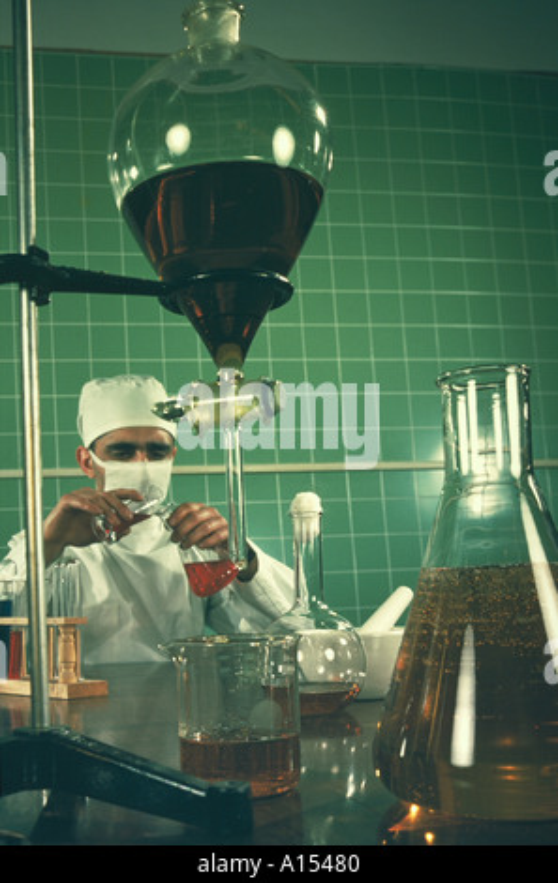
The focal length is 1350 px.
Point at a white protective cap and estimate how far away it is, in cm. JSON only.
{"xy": [121, 406], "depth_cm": 268.1}
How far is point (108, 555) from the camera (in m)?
2.931
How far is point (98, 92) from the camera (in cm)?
299.7
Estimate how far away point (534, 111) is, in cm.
325.0
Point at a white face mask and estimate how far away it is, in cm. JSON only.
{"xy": [138, 476], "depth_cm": 267.6}
